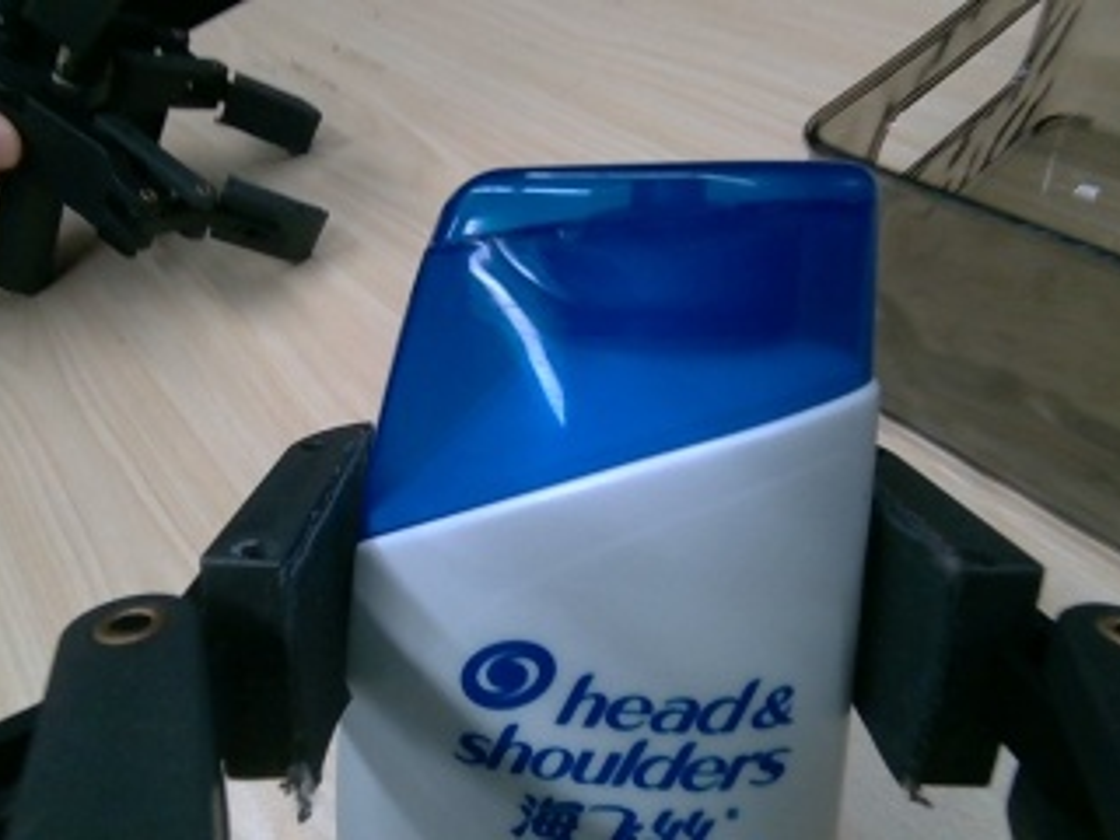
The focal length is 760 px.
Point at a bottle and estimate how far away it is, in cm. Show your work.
Pixel: (607, 575)
Edge pixels: (369, 500), (866, 500)
Apparent span = 866 − 369 = 497 px
True span ≈ 5.0 cm
Depth = focal length × true span / apparent span = 760 × 5.0 / 497 = 7.6 cm
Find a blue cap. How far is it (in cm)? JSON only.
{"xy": [638, 316], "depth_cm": 7.5}
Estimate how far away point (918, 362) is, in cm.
18.8
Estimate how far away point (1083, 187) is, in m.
0.25
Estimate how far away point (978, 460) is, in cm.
19.4
